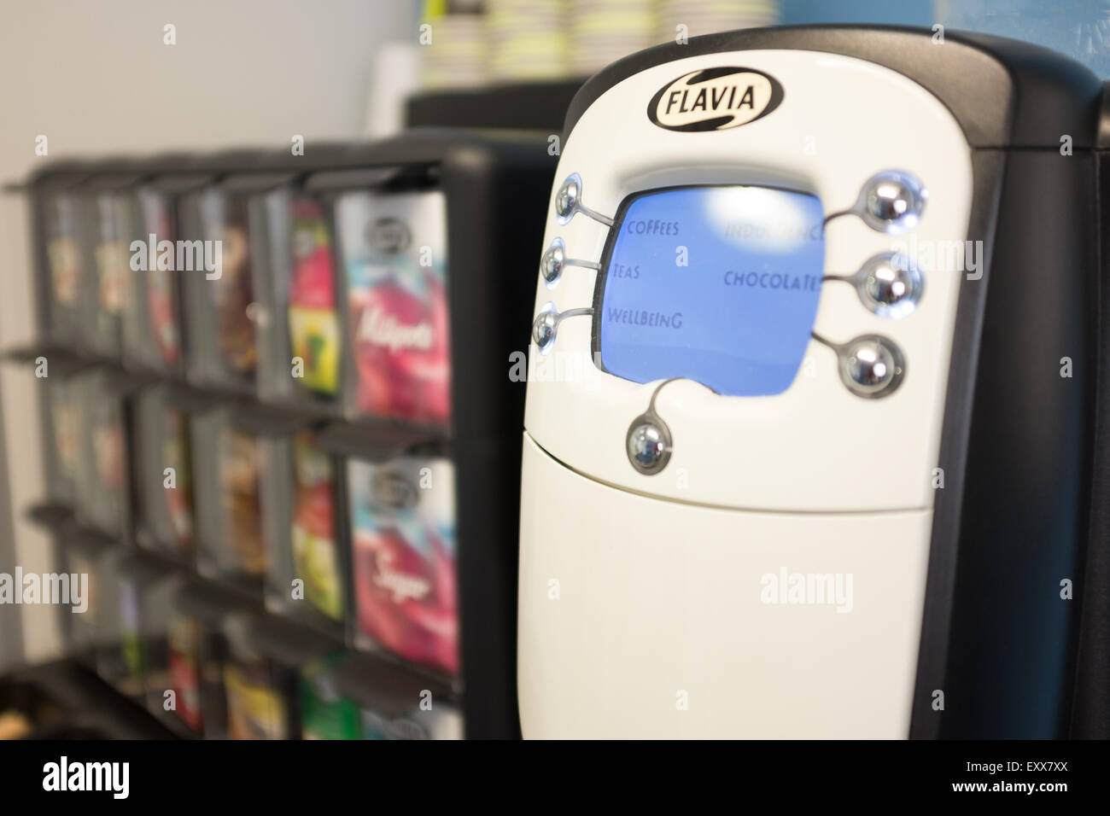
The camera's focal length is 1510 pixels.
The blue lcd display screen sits 64.6 cm from the camera.
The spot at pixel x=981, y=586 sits 60.3 cm from the camera.
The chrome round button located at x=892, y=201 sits 59.2 cm from the camera.
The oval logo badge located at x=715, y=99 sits 64.3 cm from the camera.
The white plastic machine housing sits 61.0 cm from the camera.
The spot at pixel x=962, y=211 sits 58.7 cm from the camera.
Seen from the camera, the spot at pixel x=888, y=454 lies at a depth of 59.0 cm.
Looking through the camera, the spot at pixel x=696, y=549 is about 62.4 cm away.
